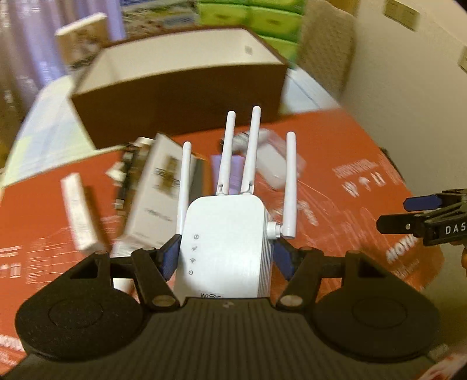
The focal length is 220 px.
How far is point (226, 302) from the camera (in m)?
0.061
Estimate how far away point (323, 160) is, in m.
0.337
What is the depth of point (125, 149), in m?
0.277
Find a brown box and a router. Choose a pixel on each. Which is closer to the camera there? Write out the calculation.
Brown box: at (177, 82), depth ≈ 27.6 cm
Router: at (229, 234), depth ≈ 12.3 cm
Depths: 12.3 < 27.6
Closer to the camera: router
